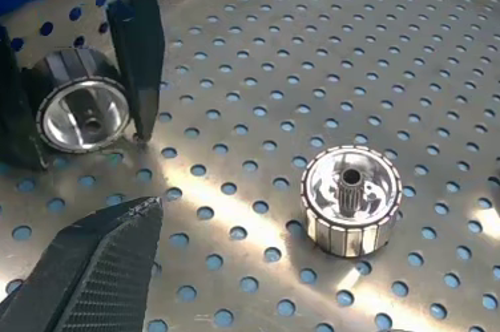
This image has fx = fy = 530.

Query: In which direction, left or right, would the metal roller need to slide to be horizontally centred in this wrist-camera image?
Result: Left.
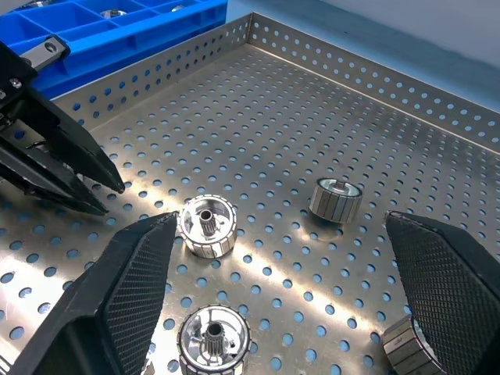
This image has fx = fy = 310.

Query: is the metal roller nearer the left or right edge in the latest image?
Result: Right.
